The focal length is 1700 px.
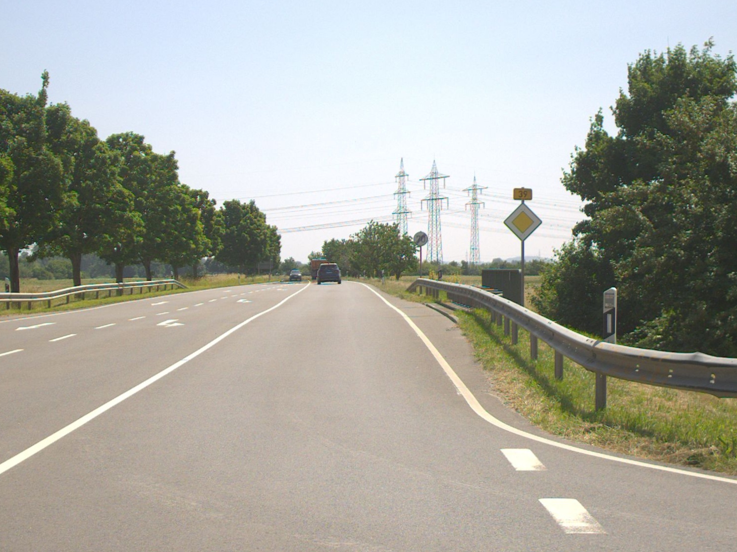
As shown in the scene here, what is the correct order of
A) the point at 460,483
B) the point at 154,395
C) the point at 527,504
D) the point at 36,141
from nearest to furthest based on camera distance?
the point at 527,504 → the point at 460,483 → the point at 154,395 → the point at 36,141

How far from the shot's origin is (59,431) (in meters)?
15.5

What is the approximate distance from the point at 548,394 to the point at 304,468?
618 centimetres

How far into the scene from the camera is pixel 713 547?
31.1 feet

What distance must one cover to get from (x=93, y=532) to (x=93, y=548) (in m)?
0.63

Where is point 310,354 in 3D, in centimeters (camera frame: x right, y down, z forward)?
(-94, 127, 2745)

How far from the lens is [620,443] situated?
47.2 ft

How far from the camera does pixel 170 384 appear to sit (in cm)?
2134

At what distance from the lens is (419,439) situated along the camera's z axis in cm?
1521

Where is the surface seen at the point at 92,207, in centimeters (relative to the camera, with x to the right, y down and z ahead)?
(-1139, -283, 6984)

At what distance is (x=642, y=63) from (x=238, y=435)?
43.3m

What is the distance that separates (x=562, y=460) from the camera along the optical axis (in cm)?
1365

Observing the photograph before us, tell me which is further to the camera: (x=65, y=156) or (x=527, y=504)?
(x=65, y=156)

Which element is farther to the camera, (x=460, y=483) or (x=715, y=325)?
(x=715, y=325)

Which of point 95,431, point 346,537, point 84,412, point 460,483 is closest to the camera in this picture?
point 346,537

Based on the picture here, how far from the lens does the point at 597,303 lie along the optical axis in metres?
56.4

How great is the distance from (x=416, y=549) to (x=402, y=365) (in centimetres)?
1539

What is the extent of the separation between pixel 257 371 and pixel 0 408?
651cm

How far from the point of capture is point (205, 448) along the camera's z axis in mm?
14359

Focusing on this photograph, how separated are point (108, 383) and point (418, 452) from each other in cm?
807

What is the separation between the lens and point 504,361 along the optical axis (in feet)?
79.2

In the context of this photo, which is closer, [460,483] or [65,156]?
[460,483]

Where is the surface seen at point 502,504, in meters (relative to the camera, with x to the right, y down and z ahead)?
(0.88, 1.48, 11.09)
